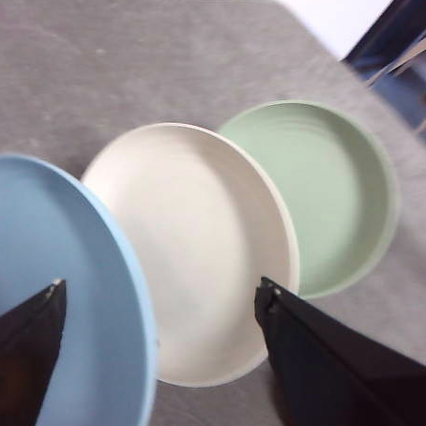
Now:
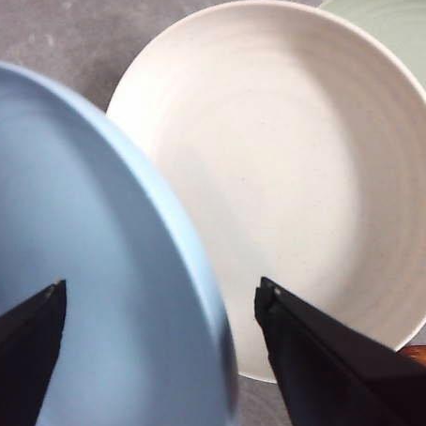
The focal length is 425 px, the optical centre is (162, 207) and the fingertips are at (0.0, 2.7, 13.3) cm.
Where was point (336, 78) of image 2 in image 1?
[229, 172]
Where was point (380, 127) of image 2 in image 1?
[255, 203]
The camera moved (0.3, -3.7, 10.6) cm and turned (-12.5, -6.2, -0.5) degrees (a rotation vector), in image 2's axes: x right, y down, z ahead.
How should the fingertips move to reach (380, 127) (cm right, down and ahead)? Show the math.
Same point in image 1: (255, 203)
Lens distortion: small
With the camera's turn undone = (255, 203) rotated by (12.5, 6.2, 0.5) degrees = (308, 108)
Disparity in x = 308 − 380 = -72 px
Pixels from centre = 308 − 162 = 146 px
Depth = (focal length × move right − pixels from centre × move ahead) / disparity = (425 × 0.3 − 146 × 10.6) / (-72) = (127.5 − 1547.6) / (-72) = -1420.1 / (-72) = 19.7 cm
Right of the camera = (x − centre x) × depth / focal length = (380 − 162) × 19.7 / 425 = 10.1 cm
Down from the camera = (y − centre y) × depth / focal length = (127 − 207) × 19.7 / 425 = -3.7 cm
From the fingertips = (right, down, depth) − fingertips = (10.1, -3.7, 19.7) − (0.0, 2.7, 13.3) = (10.1, -6.4, 6.4) cm
Between the fingers? no
